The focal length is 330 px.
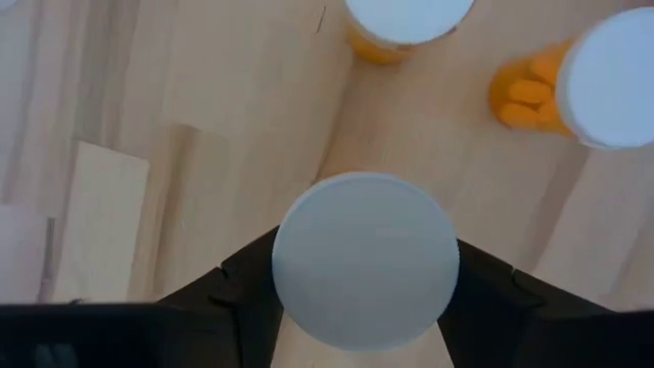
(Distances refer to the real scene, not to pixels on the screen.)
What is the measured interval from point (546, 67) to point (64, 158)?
9.94 inches

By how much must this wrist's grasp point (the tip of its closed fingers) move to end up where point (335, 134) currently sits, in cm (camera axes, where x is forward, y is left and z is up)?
(7.8, 0.6, 4.9)

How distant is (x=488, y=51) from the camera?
0.177 metres

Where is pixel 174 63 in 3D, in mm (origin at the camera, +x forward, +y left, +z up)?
(180, 85, 68)

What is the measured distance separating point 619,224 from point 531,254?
52 millimetres

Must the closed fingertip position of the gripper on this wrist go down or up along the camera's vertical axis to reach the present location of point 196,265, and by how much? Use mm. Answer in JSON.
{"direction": "down", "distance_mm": 29}

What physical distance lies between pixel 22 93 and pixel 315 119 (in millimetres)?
165

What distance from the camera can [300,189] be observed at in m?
0.194

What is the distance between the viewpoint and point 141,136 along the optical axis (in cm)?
18.8

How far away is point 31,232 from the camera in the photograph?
199 millimetres

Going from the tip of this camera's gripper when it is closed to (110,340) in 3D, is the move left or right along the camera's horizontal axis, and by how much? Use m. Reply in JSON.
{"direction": "left", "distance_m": 0.033}

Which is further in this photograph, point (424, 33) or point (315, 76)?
point (315, 76)

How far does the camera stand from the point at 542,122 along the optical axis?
150 mm

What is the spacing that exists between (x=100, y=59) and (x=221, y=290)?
7.14 inches

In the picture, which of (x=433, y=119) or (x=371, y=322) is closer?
(x=371, y=322)

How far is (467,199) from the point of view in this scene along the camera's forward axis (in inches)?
7.66

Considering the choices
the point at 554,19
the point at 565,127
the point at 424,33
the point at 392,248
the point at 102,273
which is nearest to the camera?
the point at 392,248

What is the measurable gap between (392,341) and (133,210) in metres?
0.177

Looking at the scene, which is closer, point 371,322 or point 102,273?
point 371,322

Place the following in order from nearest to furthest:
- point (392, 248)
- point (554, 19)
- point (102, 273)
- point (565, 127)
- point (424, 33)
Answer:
1. point (392, 248)
2. point (424, 33)
3. point (565, 127)
4. point (554, 19)
5. point (102, 273)

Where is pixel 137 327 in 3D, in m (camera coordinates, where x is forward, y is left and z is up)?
(0.034, 0.020, -0.015)

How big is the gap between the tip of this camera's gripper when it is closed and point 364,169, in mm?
87

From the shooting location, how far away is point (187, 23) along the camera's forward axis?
17.6 centimetres

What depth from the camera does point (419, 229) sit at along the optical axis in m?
0.078

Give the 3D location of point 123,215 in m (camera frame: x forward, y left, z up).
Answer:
(0.197, 0.124, -0.017)

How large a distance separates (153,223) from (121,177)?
0.033 meters

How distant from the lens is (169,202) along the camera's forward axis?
195 millimetres
